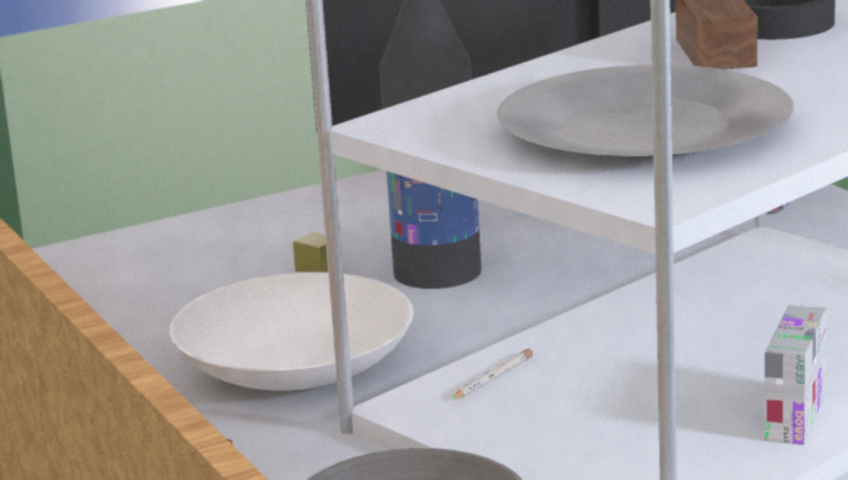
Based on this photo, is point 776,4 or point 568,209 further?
point 776,4

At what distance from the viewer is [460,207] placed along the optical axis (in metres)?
1.743

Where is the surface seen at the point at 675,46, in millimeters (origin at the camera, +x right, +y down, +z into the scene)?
(189, -146, 1575)

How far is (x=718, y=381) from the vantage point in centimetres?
152.4

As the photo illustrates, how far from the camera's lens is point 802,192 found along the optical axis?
1310 millimetres

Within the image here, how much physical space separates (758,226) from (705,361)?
27.9cm

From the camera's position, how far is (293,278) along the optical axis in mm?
1704

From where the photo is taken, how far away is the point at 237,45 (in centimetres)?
566.7

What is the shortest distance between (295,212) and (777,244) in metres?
0.460

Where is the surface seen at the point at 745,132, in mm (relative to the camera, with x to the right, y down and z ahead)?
(206, -69, 1342)

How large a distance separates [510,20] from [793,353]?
0.608m

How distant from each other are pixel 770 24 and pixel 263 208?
1.925ft

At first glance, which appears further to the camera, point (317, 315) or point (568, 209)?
point (317, 315)

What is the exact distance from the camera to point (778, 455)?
4.631ft

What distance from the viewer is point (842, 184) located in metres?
4.394

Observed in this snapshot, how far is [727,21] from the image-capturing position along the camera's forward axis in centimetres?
149.9

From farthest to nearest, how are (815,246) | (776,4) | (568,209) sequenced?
(815,246)
(776,4)
(568,209)
